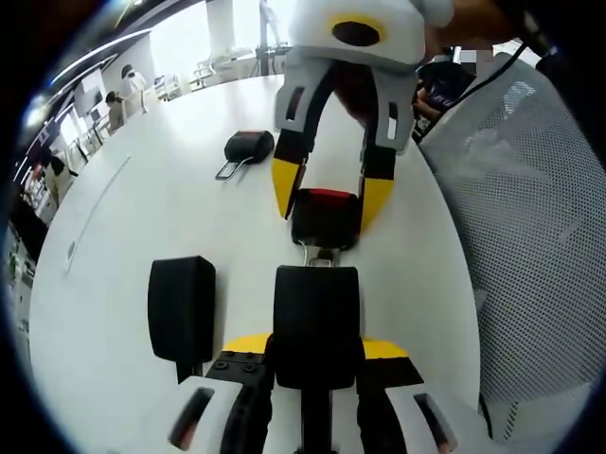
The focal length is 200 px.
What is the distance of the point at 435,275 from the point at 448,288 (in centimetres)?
1.7

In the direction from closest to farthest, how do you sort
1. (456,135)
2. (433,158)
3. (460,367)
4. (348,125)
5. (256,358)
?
(256,358), (460,367), (456,135), (433,158), (348,125)

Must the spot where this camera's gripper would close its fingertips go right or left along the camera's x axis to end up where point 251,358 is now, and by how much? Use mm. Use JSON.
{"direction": "left", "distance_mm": 31}

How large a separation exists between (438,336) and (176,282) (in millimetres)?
191

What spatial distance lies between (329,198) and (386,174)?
0.149 ft

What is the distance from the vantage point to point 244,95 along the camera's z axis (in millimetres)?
376

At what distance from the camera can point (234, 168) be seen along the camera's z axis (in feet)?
0.67

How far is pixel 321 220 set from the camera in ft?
0.47

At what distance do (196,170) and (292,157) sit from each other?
0.15 metres

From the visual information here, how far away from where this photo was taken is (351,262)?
148mm

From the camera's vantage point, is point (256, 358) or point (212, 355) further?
point (212, 355)

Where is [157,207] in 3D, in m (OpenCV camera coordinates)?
(-0.180, -0.039, 0.181)

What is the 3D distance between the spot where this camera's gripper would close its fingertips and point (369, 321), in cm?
3.8

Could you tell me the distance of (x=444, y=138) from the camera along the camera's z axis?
0.20 metres

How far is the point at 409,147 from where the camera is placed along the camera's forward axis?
0.24m

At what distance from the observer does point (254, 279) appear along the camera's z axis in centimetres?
14.1

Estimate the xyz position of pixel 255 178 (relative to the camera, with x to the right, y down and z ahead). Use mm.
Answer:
(-59, -66, 197)

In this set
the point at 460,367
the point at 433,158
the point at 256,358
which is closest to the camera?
the point at 256,358

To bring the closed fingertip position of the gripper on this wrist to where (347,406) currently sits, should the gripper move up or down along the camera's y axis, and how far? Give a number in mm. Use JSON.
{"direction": "down", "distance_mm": 47}

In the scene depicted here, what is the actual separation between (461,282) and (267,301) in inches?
6.39

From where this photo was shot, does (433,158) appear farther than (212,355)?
Yes

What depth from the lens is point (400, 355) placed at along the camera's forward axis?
0.256ft

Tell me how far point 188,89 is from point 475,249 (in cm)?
436.7

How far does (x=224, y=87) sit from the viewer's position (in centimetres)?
45.7

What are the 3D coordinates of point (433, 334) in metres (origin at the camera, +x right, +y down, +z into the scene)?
(0.090, 0.069, 0.117)

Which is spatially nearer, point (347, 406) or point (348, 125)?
point (347, 406)

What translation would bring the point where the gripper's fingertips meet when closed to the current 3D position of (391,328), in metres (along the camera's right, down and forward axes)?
(0.052, 0.002, 0.006)
